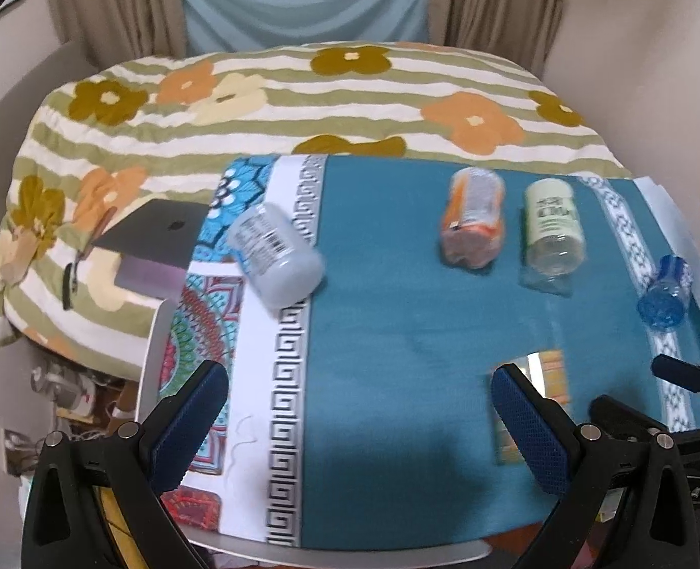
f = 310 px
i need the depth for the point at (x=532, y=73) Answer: Depth: 100.5 cm.
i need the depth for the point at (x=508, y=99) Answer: Depth: 75.2 cm.
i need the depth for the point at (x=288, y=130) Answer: Depth: 67.4 cm.
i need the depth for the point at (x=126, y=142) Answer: Depth: 67.2 cm.
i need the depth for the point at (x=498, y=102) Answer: Depth: 73.8 cm.
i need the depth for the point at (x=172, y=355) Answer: Depth: 23.7 cm.
